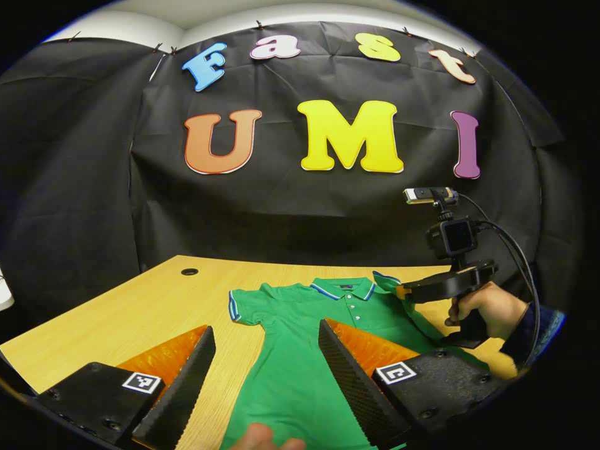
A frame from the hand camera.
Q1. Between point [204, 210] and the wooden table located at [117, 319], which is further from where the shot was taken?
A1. The more distant is point [204, 210].

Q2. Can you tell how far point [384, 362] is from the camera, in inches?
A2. The depth is 2.9 inches.

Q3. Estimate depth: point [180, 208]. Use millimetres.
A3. The depth is 685 millimetres.

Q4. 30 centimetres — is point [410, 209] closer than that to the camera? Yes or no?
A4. no

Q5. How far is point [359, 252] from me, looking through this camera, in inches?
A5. It's 26.4 inches away.

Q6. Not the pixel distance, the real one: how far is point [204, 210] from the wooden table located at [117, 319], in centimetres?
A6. Straight line: 53.3 centimetres.

